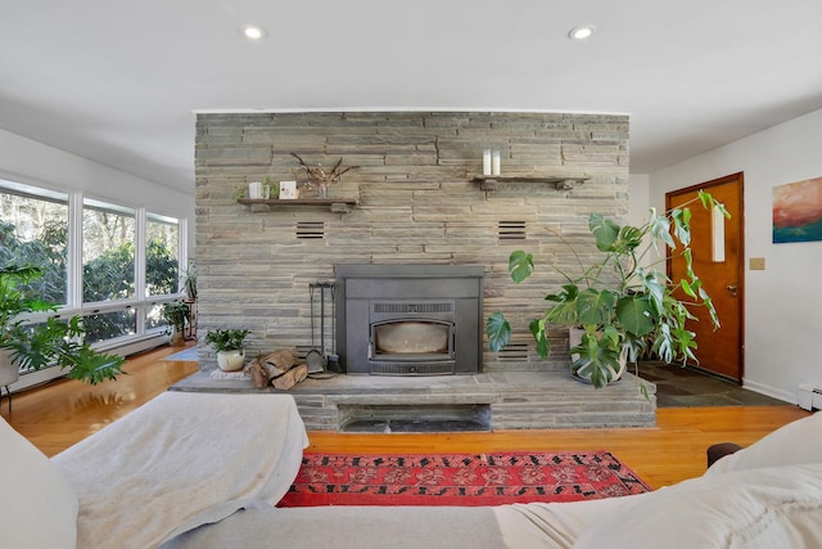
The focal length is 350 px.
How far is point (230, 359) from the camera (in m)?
2.729
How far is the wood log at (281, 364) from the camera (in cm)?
257.5
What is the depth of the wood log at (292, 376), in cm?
251.4
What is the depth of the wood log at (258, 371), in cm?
254.3
